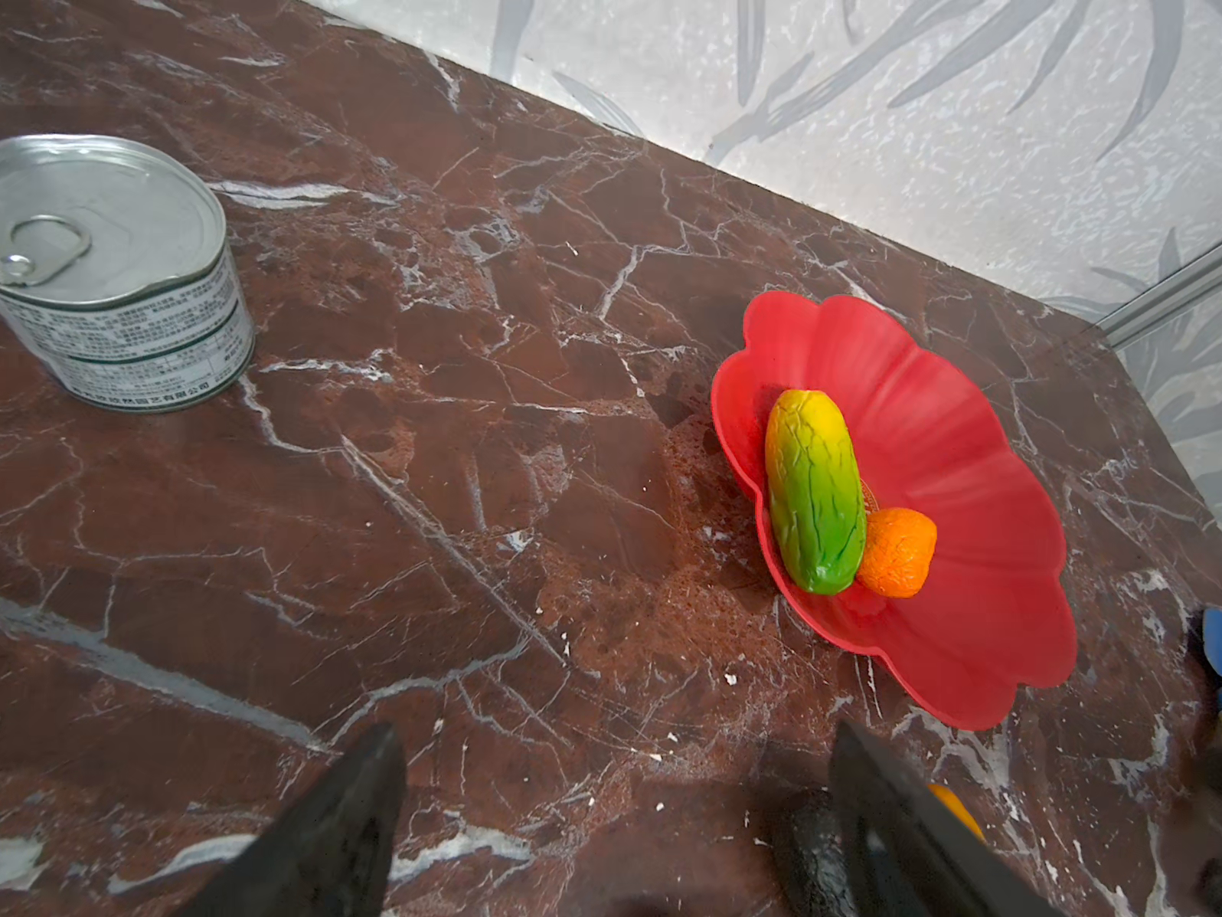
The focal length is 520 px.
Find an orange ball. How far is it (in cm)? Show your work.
Location: (902, 531)
Edges: (889, 597), (905, 509)
Size in the image = sqrt((905 - 889)^2 + (597 - 509)^2) = 89 px
Physical size: about 4.7 cm
Distance = focal length * physical size / size in the image = 520 * 4.7 / 89 = 27.5 cm
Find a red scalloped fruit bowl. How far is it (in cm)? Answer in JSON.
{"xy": [978, 636], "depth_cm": 29.6}
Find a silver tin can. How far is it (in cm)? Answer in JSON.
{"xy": [80, 224], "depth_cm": 17.9}
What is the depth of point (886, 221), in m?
0.566
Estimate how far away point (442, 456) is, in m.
0.254
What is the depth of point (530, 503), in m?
0.260
